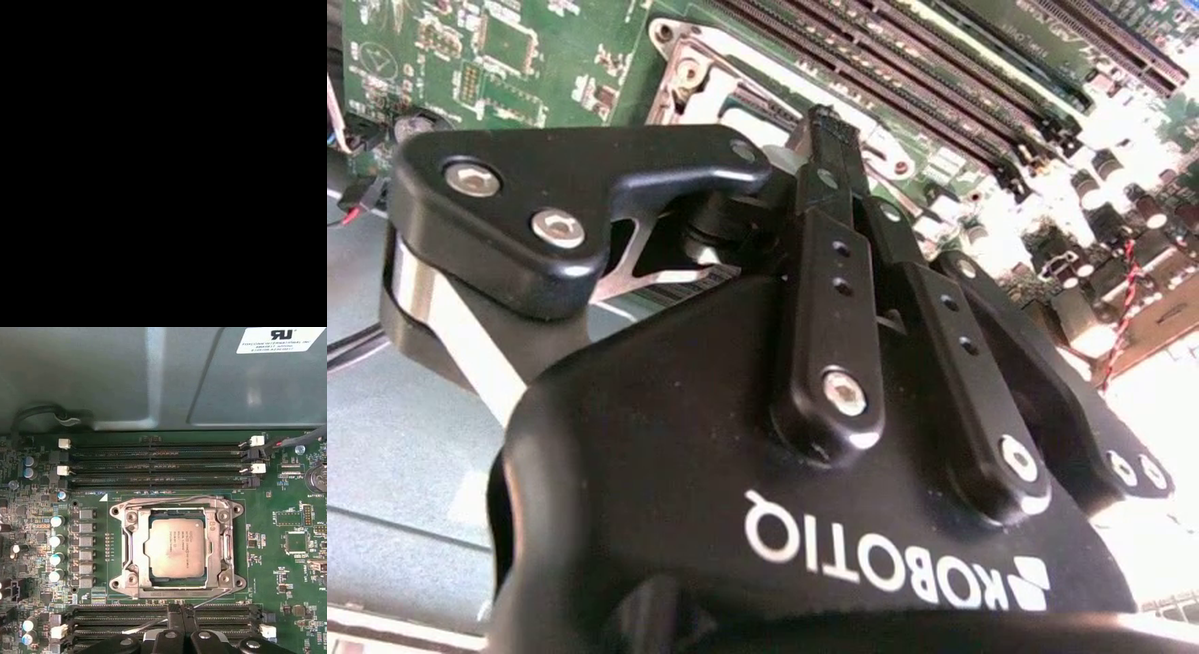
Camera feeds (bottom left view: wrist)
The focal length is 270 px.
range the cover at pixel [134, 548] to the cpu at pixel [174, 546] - 2.9 cm
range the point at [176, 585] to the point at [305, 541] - 10.5 cm
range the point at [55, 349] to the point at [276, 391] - 11.9 cm
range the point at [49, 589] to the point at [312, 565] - 20.0 cm
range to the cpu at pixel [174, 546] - 20.0 cm
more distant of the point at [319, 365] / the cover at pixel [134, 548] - the cover at pixel [134, 548]
